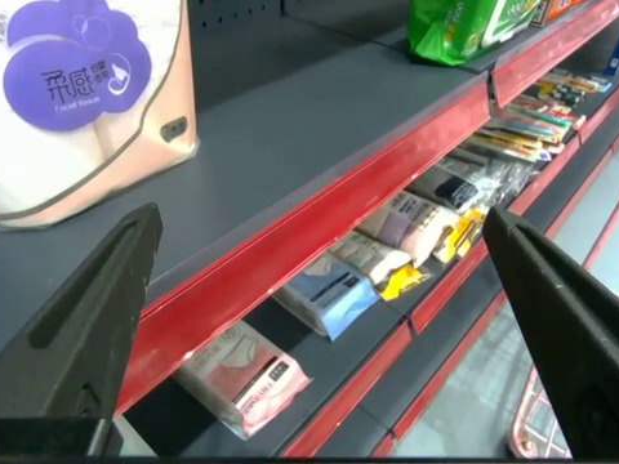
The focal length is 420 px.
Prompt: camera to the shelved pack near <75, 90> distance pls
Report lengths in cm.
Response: 22.7 centimeters

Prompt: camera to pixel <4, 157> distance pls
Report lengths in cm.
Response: 23.1 centimeters

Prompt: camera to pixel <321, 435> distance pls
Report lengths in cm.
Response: 61.2 centimeters

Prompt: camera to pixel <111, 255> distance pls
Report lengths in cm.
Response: 10.3 centimeters

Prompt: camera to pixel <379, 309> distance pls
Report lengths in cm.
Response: 74.8 centimeters

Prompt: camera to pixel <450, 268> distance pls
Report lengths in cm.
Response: 83.3 centimeters

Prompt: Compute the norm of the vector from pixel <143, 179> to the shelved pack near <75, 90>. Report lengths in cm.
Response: 8.1 centimeters

